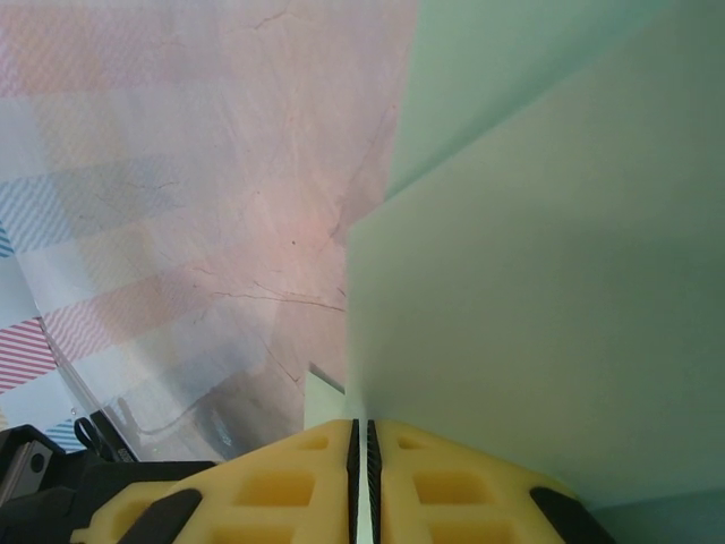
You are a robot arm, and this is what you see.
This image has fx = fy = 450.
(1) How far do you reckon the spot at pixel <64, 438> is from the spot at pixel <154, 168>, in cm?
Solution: About 66.6 cm apart.
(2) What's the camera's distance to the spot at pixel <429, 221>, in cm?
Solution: It's roughly 6.5 cm from the lens.
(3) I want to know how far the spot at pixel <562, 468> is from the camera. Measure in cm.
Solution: Maybe 6.3 cm.
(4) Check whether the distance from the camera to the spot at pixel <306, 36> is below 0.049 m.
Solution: No.
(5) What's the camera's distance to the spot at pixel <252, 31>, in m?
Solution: Looks like 0.078 m.
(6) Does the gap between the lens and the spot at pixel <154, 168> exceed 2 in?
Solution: Yes.
